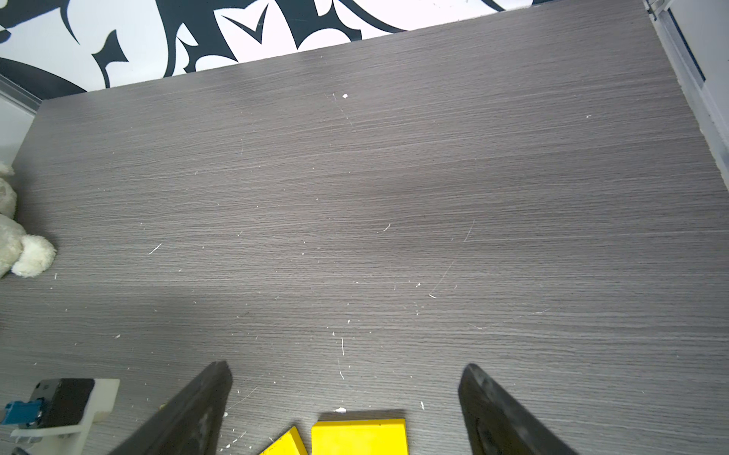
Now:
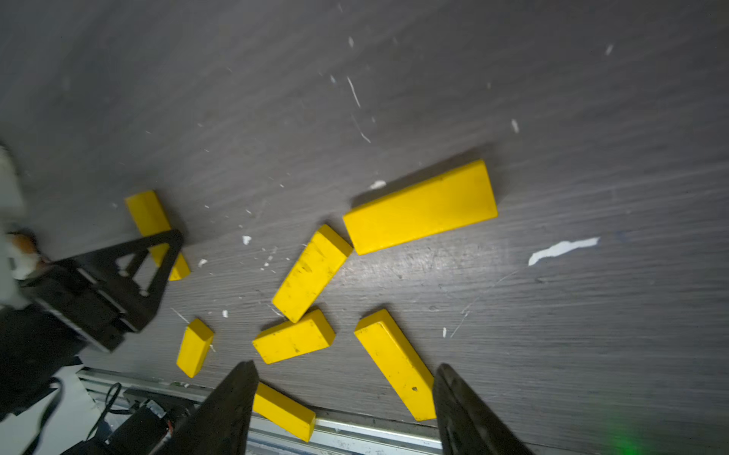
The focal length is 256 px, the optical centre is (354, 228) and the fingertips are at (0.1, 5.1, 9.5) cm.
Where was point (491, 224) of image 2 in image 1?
out of view
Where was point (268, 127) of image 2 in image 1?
[283, 341]
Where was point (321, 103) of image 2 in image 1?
[322, 342]
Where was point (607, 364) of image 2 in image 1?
out of view
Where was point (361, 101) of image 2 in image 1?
[345, 353]
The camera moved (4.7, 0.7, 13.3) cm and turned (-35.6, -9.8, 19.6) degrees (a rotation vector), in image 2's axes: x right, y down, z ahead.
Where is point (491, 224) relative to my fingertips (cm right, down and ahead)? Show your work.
In image 1: out of view, so can't triangulate
Depth: about 15.3 cm
Right of the camera = (x - centre x) * depth / focal length = (491 - 354) * 15.3 / 256 = 8.2 cm
Down from the camera = (y - centre y) * depth / focal length = (224 - 228) * 15.3 / 256 = -0.2 cm
From the fingertips = (right, down, depth) - fingertips = (8.2, -0.2, 15.3) - (0.1, 5.1, 9.5) = (8.1, -5.3, 5.8) cm
Between the fingers? no
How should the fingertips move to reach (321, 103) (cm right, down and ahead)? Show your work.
In image 1: (322, 342)
Lens distortion: small, but non-square pixels can throw off triangulation
Depth: about 16.8 cm
Right of the camera: about -2.2 cm
Down from the camera: about -7.7 cm
From the fingertips = (right, down, depth) - fingertips = (-2.2, -7.7, 16.8) - (0.1, 5.1, 9.5) = (-2.3, -12.8, 7.3) cm
Between the fingers? no
